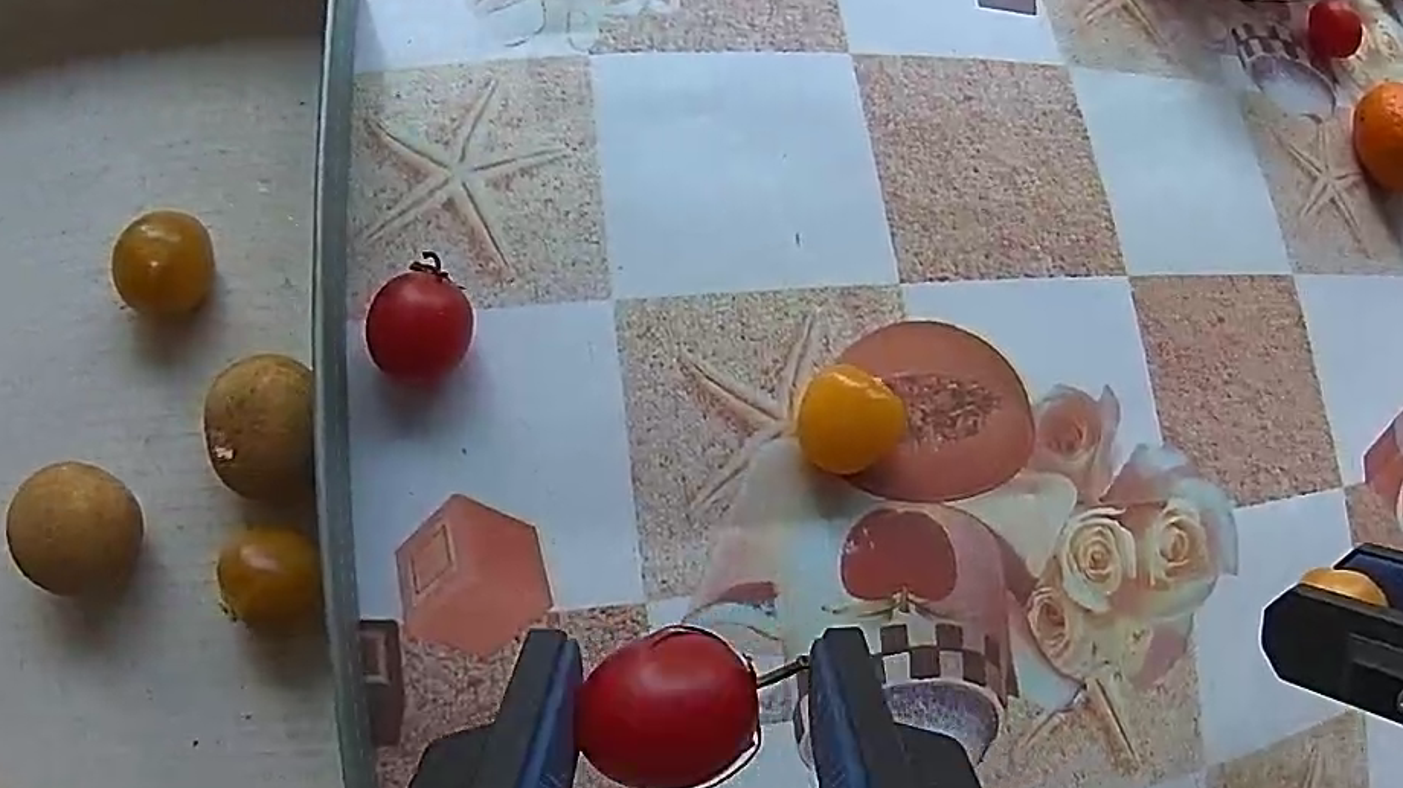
(1) Can you tell whether the yellow tomato at pixel x=847, y=416 is farther from the camera or closer to it than the red cherry tomato at pixel x=667, y=712? Format: JSON
Solution: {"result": "farther"}
(2) Considering the gripper fingers open to 4.1 centimeters, is the yellow tomato at pixel x=847, y=416 too wide to fit between them? Format: JSON
Solution: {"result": false}
(3) Compared to the red cherry tomato at pixel x=667, y=712, is the yellow tomato at pixel x=847, y=416 down or up on screen? Format: JSON
Solution: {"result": "up"}
